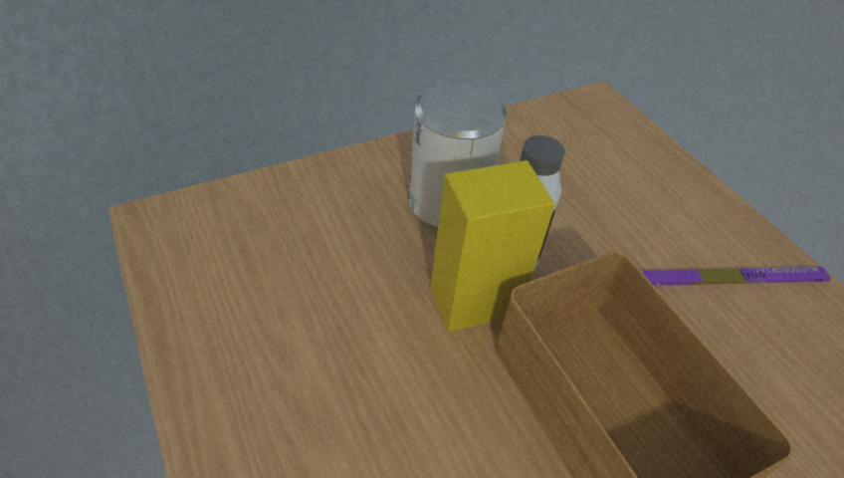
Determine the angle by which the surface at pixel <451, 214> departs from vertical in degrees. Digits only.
0

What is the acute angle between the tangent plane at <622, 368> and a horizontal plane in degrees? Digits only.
0

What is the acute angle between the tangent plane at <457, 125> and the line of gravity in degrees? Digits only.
88

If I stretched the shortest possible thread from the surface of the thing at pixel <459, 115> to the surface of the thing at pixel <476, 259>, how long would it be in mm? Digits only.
54

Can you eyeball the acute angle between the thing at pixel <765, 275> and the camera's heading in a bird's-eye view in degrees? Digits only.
81

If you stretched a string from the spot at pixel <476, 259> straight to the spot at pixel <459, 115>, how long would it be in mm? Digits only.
129

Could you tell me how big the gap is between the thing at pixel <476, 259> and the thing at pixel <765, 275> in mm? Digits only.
62

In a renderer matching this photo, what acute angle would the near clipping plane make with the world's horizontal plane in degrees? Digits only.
42

